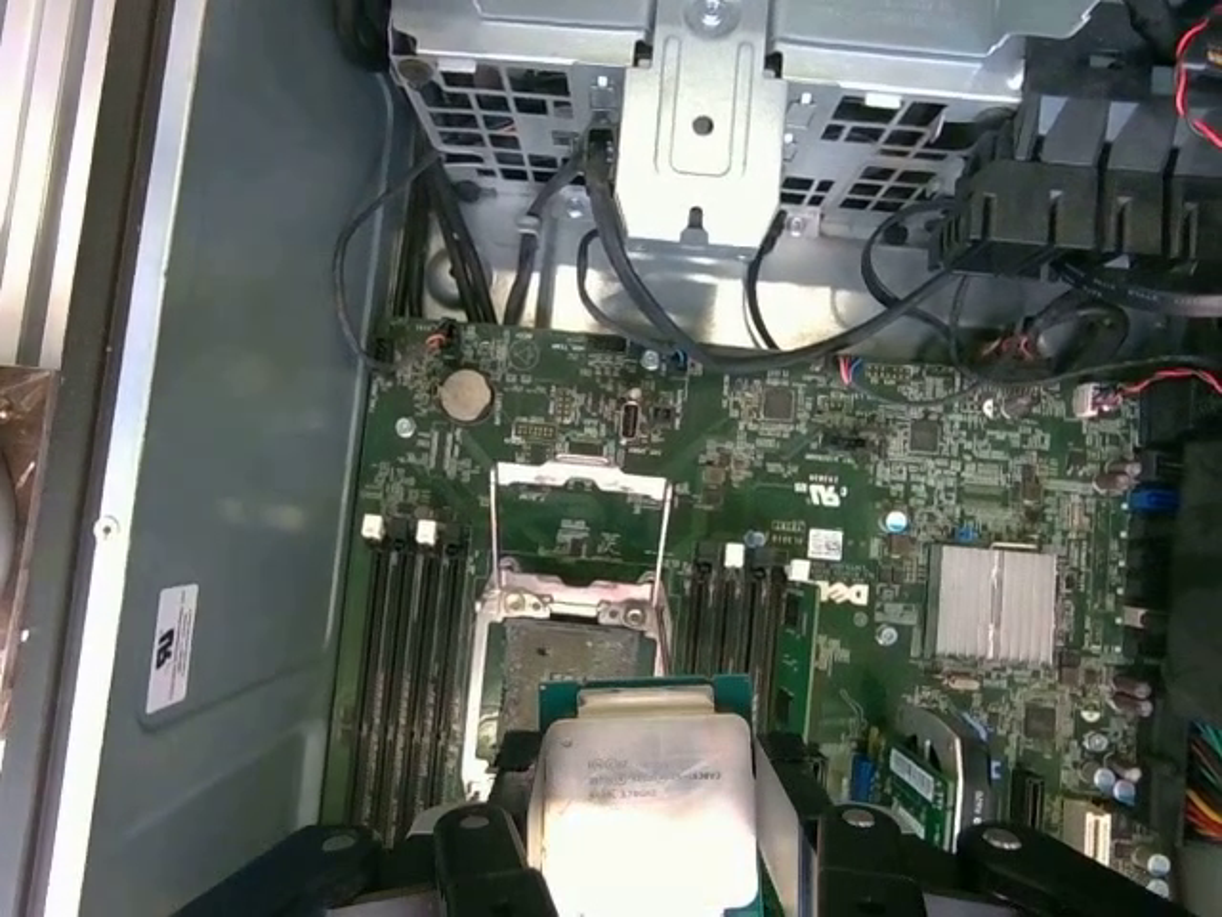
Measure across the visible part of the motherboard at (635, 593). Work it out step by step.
True size ~ 30.0 cm
Endpoints: (347, 575), (1121, 624)
Size in pixels = sqrt((1121 - 347)**2 + (624 - 575)**2) = 776 px
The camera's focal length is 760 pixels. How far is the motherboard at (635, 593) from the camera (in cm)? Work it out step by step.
Distance from the camera = focal length * true size / size in pixels = 760 * 30.0 / 776 = 29.4 cm
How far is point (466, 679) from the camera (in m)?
0.292
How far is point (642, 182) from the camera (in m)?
0.222
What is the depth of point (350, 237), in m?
0.274
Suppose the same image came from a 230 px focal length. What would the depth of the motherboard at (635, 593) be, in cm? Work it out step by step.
Distance from the camera = focal length * true size / size in pixels = 230 * 30.0 / 776 = 8.9 cm
